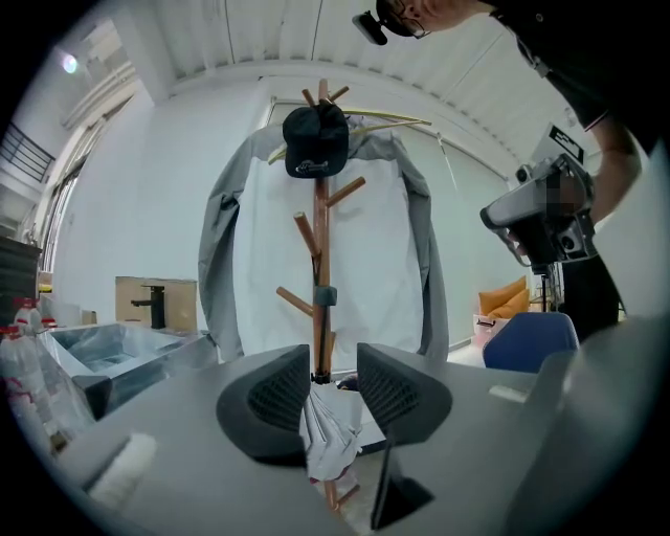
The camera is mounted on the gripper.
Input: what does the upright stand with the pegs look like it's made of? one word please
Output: wood
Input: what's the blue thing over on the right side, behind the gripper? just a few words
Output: a blue chair
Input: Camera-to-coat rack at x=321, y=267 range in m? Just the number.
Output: 0.28
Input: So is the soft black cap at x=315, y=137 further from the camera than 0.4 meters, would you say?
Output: nope
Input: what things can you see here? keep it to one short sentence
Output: there's a coat rack with a cap and a jacket, some plastic bottles, a cardboard box, a blue chair, and a person holding a device.
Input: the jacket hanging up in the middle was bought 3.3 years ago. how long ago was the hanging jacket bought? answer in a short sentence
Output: it was bought 3.3 years ago.
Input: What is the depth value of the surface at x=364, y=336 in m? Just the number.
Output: 0.28
